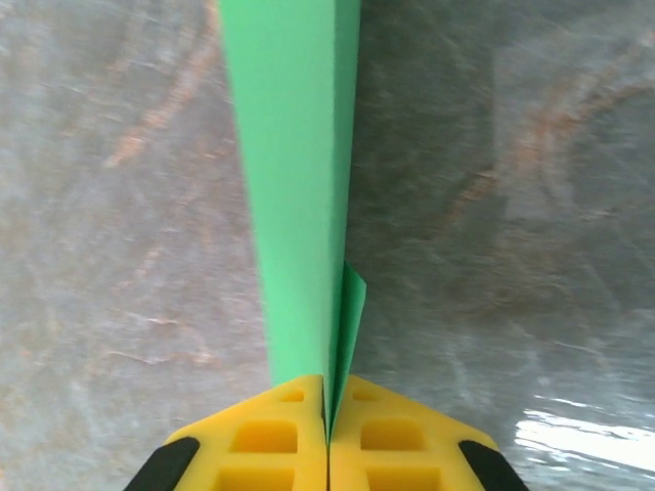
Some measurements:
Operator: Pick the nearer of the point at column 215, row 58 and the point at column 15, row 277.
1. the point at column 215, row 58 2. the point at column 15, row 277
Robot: 1.
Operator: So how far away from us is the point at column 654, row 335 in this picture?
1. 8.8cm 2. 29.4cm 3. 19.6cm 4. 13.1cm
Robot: 1.
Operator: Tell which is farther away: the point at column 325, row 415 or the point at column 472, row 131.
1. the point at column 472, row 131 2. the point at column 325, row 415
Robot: 1.
